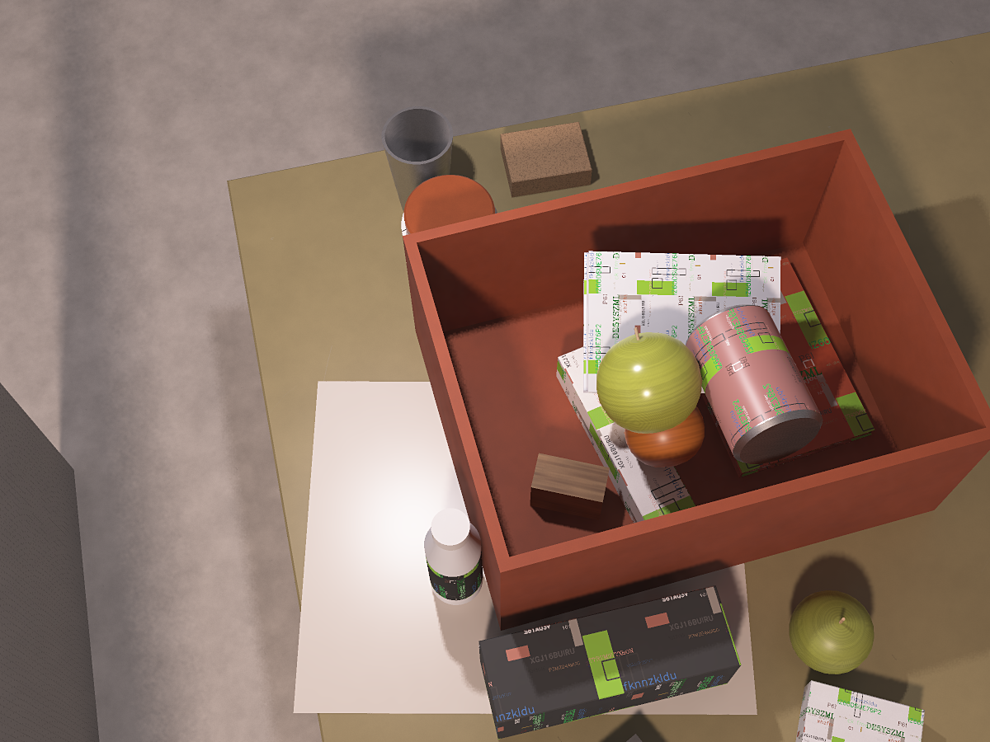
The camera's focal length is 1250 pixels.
- greater camera distance (the block @ (568, 486), the box @ (545, 159)): The box
- camera proximity the bottle @ (454, 557) vs the spot at pixel (437, 414): The bottle @ (454, 557)
- front-most of the spot at pixel (119, 408), the cup @ (417, 144): The cup @ (417, 144)
- closer one (the spot at pixel (835, 655), the spot at pixel (212, 114)): The spot at pixel (835, 655)
- Euclidean the bottle @ (454, 557)–the block @ (568, 486): 6 inches
- the spot at pixel (817, 303) camera depth: 47 inches
- spatial distance the spot at pixel (835, 655) to the cup @ (417, 144): 24 inches
- the spot at pixel (594, 565) observed depth: 38 inches
